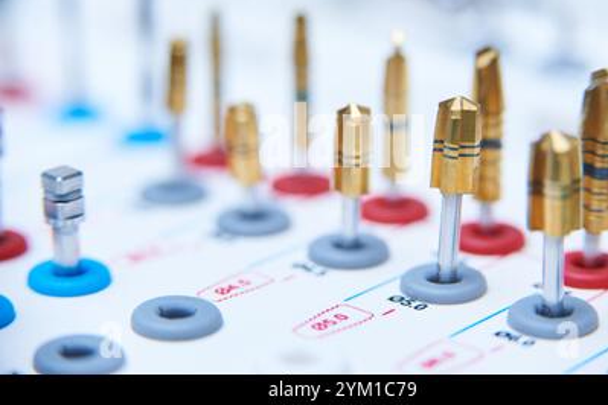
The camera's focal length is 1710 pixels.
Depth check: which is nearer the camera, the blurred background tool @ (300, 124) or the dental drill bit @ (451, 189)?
dental drill bit
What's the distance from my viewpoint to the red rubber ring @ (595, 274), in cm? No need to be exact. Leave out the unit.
20
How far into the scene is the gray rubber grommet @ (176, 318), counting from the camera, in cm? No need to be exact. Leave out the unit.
19
